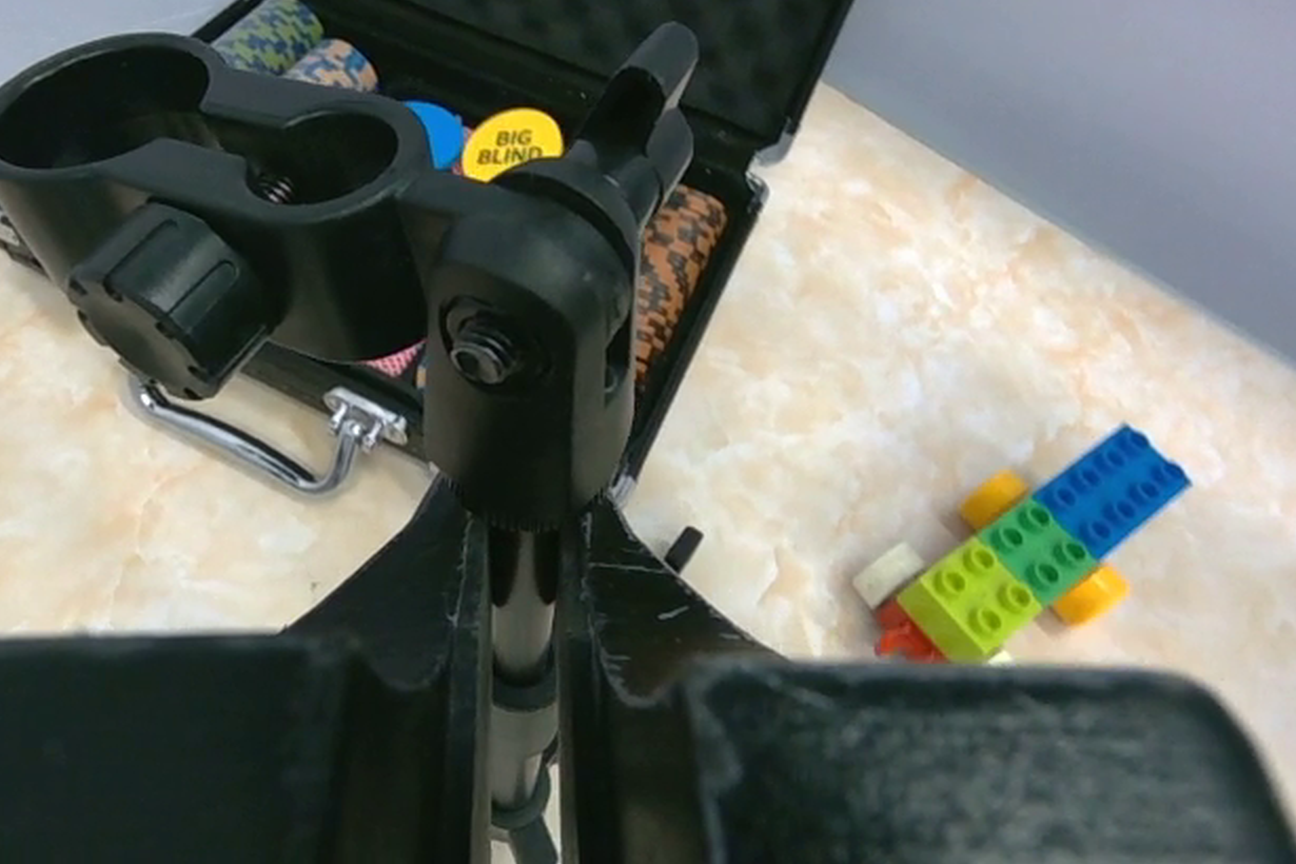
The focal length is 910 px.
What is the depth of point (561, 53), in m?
0.475
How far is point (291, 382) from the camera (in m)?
0.362
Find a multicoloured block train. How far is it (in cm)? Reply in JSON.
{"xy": [1027, 570], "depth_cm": 32.0}
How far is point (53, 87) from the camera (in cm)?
10.0
